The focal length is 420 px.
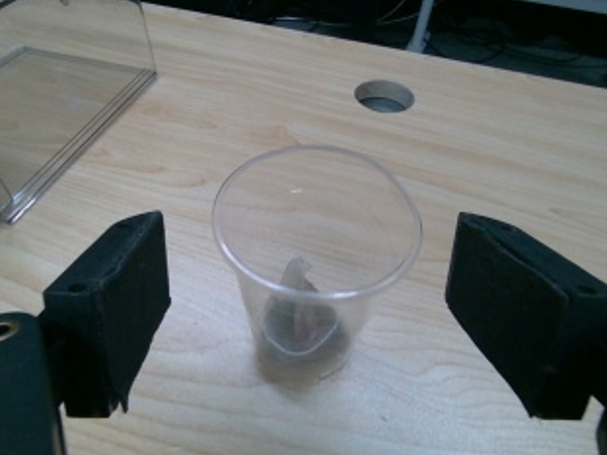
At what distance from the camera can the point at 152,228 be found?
90mm

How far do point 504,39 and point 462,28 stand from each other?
0.607 feet

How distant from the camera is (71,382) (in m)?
0.07

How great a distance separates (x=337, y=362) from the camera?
0.20 metres

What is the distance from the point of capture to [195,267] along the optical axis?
24.0cm

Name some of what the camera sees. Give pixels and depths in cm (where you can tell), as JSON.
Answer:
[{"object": "clear plastic cup", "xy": [316, 259]}, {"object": "single tea bag", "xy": [296, 314], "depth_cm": 13.7}]

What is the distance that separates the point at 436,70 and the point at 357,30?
157.5 centimetres

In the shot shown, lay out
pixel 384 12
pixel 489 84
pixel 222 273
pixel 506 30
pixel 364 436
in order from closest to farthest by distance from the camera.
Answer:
pixel 364 436
pixel 222 273
pixel 489 84
pixel 384 12
pixel 506 30

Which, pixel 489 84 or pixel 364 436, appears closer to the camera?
pixel 364 436

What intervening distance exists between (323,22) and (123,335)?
78.10 inches

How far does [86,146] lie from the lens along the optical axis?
0.981 ft

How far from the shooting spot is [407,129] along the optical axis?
0.33 metres

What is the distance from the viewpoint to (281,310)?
13.8cm

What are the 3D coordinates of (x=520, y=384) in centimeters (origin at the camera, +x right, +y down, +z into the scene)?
(4.0, 2.9, 8.1)

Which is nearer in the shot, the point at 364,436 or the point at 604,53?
the point at 364,436

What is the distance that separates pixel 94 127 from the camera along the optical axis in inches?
11.97

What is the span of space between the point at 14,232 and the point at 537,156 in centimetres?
36.1

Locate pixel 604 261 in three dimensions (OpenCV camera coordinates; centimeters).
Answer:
(17.6, 2.0, 26.0)
